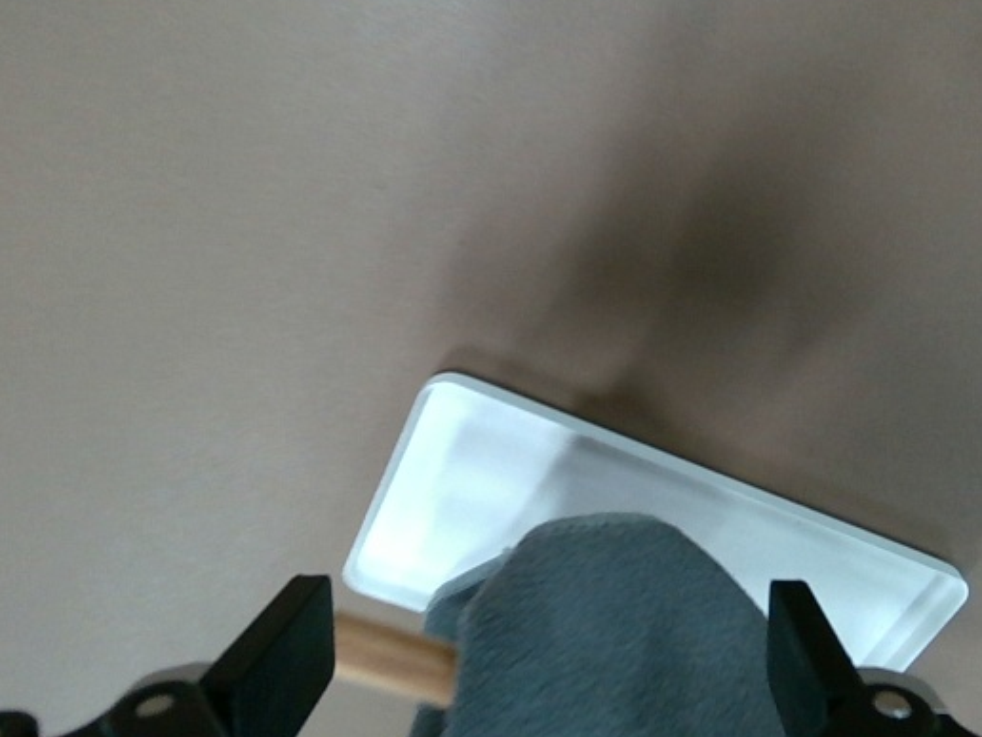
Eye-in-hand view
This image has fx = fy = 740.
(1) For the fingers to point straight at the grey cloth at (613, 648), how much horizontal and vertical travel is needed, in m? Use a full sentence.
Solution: To line the gripper up with the grey cloth, it should move 0.014 metres to the right and 0.026 metres down.
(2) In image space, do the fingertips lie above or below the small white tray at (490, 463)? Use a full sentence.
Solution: In the image, the fingertips are below the small white tray at (490, 463).
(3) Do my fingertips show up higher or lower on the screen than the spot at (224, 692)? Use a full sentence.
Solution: The fingertips are higher in the image.
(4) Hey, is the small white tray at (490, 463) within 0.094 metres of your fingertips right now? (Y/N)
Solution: N
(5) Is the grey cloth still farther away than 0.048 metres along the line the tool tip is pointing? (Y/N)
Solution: N
